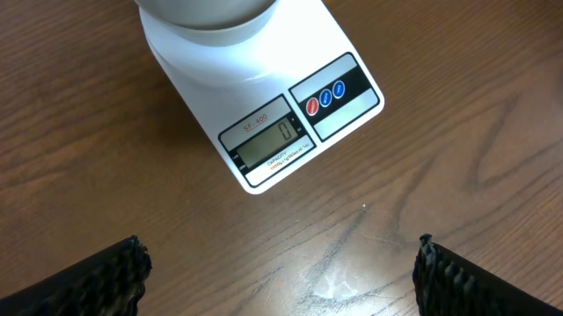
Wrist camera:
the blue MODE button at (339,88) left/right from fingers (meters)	0.049 to the right
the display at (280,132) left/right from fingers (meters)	0.003 to the left
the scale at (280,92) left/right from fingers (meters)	0.003 to the left
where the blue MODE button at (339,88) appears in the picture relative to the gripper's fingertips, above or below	above
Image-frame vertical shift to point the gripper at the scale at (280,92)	up
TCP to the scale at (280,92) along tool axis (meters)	0.177
